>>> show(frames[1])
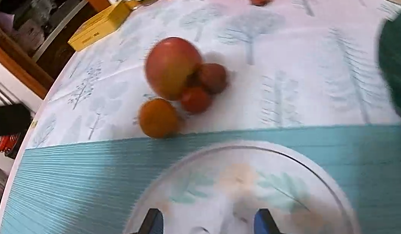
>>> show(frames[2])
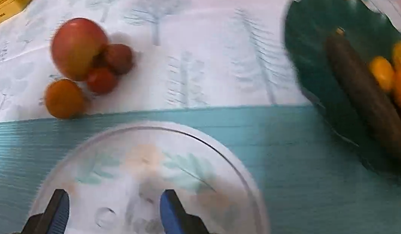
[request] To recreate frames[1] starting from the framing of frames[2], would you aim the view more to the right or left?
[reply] left
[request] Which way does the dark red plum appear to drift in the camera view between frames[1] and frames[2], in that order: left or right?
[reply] left
